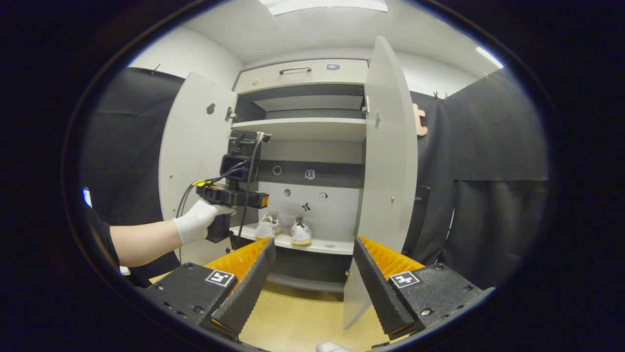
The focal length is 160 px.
Judging by depth only, is the surface at (315, 127) nearer to the viewer than the surface at (259, 248)? Write 1 for yes and 0 for no.
0

How far is the surface at (310, 121) from where the picture was taken?
45.0 cm.

Estimate how far from the lens the surface at (417, 254) is.
83.6 cm.

which is nearer, the surface at (301, 141) or the surface at (212, 114)
The surface at (212, 114).

Please tell me the depth of the surface at (284, 140) as seen from the camera.
74.3 cm.

How much is the distance from the surface at (301, 141) to the surface at (284, 140)?
8.3 cm.

